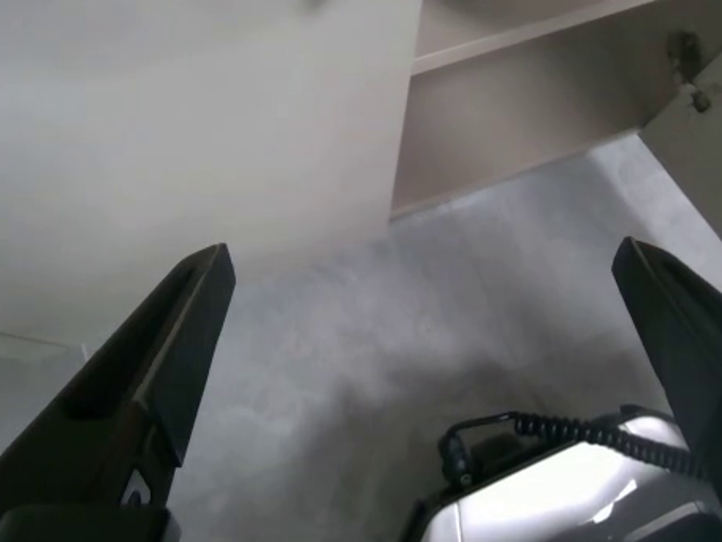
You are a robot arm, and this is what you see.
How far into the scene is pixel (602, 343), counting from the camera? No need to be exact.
73 centimeters
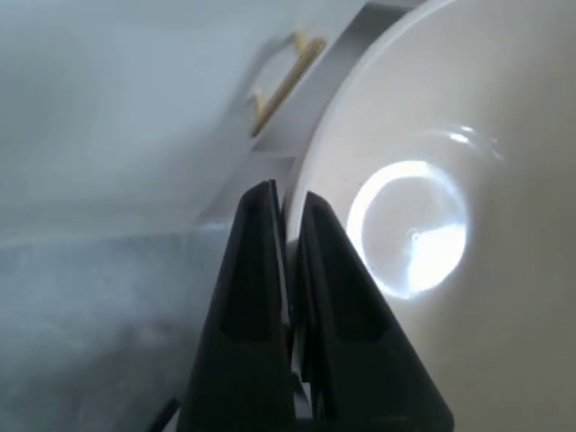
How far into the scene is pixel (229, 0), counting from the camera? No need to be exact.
30 centimeters
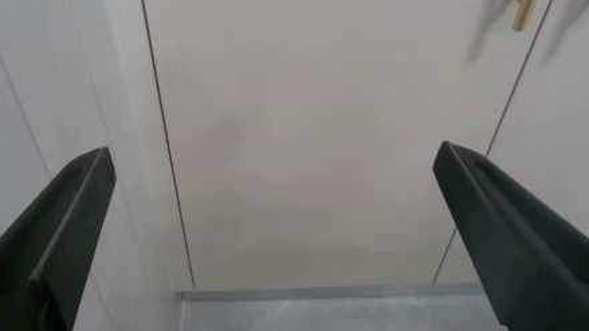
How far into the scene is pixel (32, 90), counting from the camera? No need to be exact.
26 centimeters
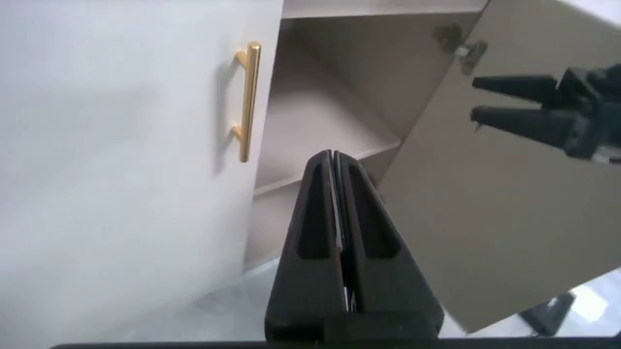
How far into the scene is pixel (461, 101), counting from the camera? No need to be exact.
57 centimeters
